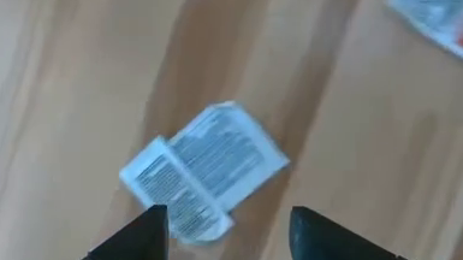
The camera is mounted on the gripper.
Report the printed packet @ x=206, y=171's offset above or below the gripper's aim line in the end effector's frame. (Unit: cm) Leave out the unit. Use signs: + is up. -2.3
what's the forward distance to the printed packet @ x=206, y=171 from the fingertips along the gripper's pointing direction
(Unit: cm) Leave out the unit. 10.1
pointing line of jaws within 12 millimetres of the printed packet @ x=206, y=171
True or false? false
